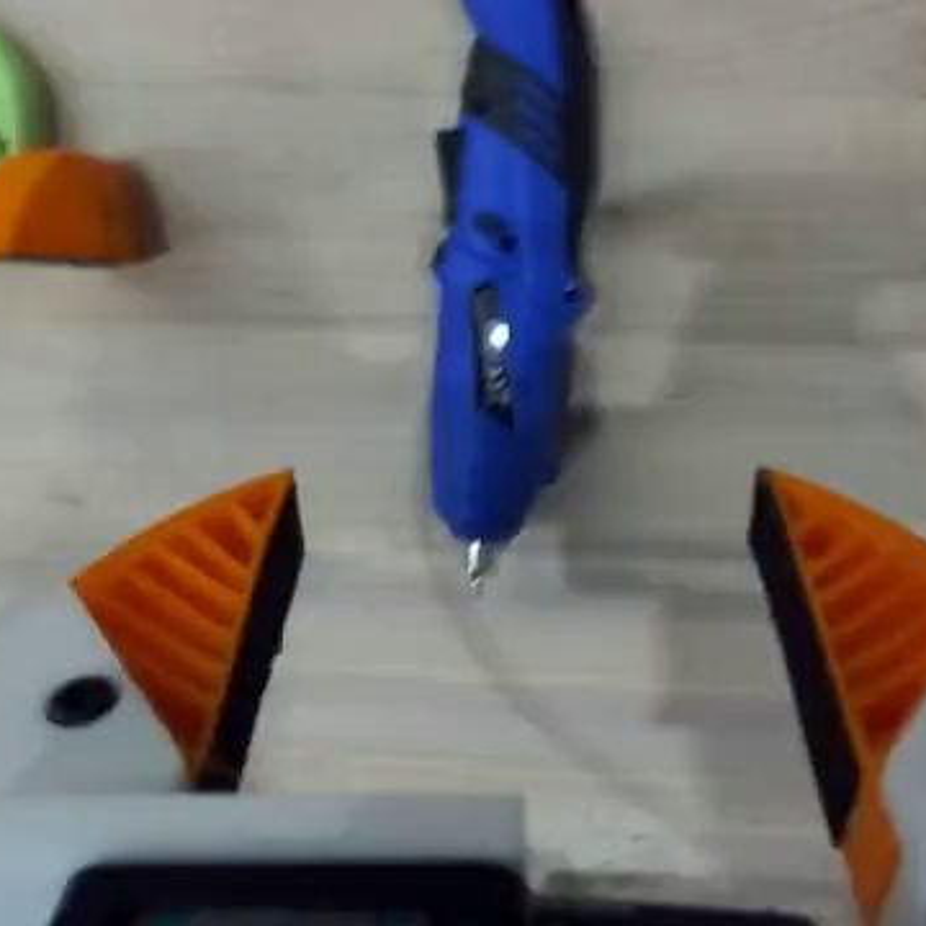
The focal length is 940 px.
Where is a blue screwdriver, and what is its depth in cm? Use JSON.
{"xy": [510, 271], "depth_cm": 32.4}
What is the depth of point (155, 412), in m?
0.384
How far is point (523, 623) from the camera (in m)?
0.388
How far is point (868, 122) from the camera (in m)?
0.346
